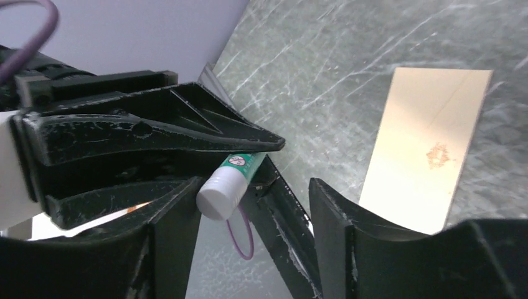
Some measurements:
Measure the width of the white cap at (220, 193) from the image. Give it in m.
0.020 meters
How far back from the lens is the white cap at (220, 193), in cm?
13.1 centimeters
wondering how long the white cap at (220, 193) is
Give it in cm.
2.9 centimeters
